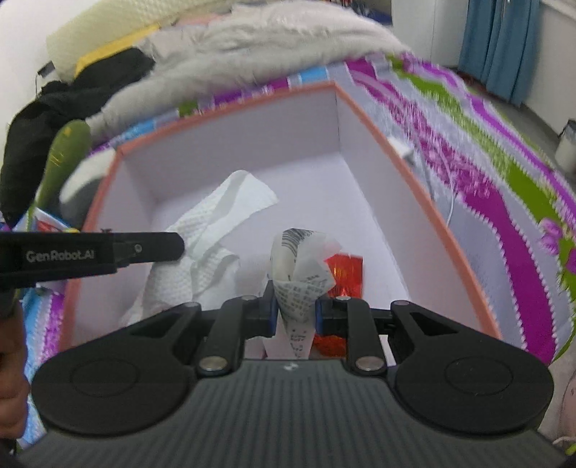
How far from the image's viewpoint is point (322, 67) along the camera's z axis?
1.797 ft

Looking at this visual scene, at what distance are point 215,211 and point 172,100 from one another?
0.454 metres

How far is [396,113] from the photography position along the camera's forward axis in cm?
43.3

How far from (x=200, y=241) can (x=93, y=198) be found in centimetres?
22.9

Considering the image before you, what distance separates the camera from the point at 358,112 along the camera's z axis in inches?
10.35

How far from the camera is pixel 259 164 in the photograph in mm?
380

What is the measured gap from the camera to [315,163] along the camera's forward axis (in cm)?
38.2

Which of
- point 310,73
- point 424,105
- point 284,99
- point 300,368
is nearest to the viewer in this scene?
point 300,368

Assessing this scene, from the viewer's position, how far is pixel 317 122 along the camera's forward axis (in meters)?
0.342

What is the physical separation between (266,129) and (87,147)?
11.82 inches

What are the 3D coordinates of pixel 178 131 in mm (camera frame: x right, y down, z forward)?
(-149, -118, 311)

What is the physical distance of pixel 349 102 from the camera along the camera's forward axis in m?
0.278

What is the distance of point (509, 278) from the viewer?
223mm

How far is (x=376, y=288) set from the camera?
25.7 centimetres

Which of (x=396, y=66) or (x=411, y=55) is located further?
(x=411, y=55)

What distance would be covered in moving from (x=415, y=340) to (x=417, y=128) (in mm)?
428

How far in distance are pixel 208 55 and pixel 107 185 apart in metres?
0.467

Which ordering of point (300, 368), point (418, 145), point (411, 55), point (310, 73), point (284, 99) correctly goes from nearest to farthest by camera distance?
point (300, 368) < point (284, 99) < point (418, 145) < point (310, 73) < point (411, 55)

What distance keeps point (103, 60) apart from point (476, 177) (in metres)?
1.141

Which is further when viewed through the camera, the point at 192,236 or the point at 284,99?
the point at 284,99

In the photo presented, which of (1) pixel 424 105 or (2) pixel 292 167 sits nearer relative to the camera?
(2) pixel 292 167

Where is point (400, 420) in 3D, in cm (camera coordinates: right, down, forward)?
(2.0, 3.7, 3.7)

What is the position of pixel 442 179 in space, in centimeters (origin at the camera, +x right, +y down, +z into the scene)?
(20.8, -5.9, 32.9)
